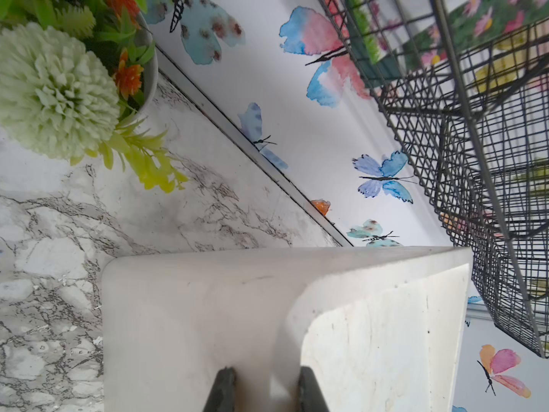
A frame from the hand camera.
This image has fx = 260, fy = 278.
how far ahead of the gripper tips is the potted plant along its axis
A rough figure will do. Something like 4 in.
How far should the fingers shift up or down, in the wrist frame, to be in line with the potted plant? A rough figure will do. Looks like 4 in up.
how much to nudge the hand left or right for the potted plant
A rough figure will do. 4 in left or so.
